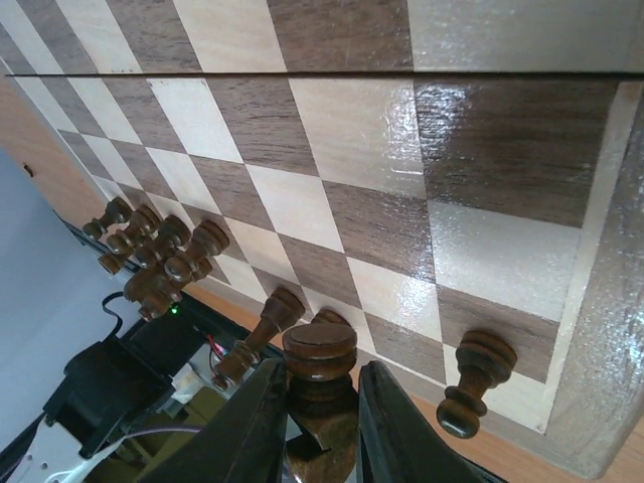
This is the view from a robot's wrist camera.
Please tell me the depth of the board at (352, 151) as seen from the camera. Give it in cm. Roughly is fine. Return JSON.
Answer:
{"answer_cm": 9}
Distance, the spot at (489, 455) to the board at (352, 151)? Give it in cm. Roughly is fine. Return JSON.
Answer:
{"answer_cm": 22}
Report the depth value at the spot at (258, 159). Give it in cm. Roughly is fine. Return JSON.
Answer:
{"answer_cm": 12}
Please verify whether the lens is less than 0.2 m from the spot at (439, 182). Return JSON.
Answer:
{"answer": true}
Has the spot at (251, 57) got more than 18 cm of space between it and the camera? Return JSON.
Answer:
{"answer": false}
